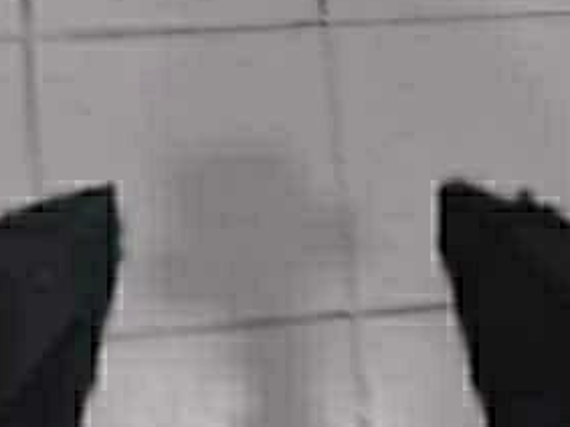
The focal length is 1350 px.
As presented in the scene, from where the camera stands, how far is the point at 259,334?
125.0 centimetres

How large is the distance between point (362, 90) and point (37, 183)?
325 millimetres

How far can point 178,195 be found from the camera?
1.26 meters

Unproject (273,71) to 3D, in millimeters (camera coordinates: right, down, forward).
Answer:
(-11, -137, 1295)

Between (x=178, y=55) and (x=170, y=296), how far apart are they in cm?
23.1

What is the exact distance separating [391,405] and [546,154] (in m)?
0.30

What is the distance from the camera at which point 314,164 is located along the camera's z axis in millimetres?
1286

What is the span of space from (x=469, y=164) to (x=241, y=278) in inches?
10.06

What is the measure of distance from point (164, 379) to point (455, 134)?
1.216 feet

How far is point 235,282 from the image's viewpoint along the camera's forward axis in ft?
4.12

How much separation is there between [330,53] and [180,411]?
373 mm

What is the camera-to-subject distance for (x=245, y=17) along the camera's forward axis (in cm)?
129.9

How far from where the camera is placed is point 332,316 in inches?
49.84

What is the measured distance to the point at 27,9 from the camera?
1262 millimetres

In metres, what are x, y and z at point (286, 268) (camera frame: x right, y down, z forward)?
(0.001, 0.051, 1.265)

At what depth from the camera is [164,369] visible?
123.0 cm

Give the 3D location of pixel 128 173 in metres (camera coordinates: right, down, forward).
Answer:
(-0.147, -0.038, 1.259)

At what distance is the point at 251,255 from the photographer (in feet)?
4.14
